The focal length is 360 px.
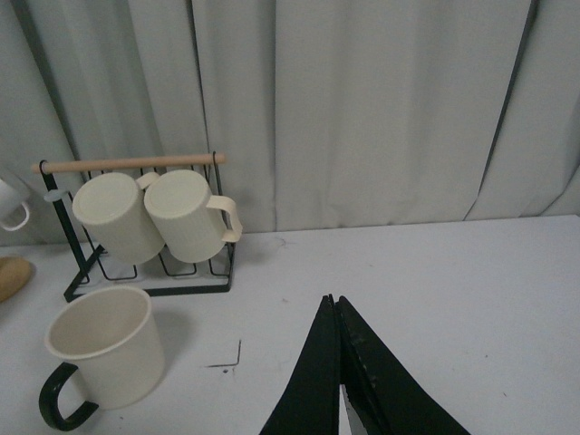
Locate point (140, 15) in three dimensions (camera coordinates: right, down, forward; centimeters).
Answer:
(-17.4, -23.8, 41.2)

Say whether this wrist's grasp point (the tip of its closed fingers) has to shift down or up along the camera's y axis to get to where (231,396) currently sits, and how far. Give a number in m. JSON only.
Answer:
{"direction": "down", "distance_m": 0.156}

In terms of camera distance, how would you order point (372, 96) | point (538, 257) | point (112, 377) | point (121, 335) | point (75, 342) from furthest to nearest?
1. point (538, 257)
2. point (372, 96)
3. point (121, 335)
4. point (75, 342)
5. point (112, 377)

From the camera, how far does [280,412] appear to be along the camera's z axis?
0.061 m

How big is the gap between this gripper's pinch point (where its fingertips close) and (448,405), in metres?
0.332

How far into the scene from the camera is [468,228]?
633 millimetres

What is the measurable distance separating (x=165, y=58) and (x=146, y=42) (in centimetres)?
2.7

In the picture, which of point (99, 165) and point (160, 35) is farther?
point (99, 165)

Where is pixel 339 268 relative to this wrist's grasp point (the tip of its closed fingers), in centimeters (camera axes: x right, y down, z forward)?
(6.6, 4.8, 44.5)

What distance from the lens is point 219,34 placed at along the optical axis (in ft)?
1.414

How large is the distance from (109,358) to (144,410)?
3.20 inches

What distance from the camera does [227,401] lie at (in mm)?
361

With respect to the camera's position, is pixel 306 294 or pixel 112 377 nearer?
pixel 112 377

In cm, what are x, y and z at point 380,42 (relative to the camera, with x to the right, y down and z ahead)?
(11.3, -22.8, 45.4)

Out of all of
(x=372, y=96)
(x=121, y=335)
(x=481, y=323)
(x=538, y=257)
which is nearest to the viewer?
(x=121, y=335)

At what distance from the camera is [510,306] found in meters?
0.467

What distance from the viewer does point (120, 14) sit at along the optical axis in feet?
1.396

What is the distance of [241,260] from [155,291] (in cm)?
13.6

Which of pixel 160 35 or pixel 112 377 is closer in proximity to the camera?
pixel 112 377

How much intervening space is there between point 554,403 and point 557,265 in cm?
26.0

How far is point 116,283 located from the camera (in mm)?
517

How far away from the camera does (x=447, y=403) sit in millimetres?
354

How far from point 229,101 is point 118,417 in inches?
15.23

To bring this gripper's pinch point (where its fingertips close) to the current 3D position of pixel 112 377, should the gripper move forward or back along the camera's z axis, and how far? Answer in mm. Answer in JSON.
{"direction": "forward", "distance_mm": 226}

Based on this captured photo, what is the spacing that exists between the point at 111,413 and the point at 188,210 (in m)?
0.217

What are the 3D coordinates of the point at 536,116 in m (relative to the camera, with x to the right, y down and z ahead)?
(0.357, -0.153, 0.518)

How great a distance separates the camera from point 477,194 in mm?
603
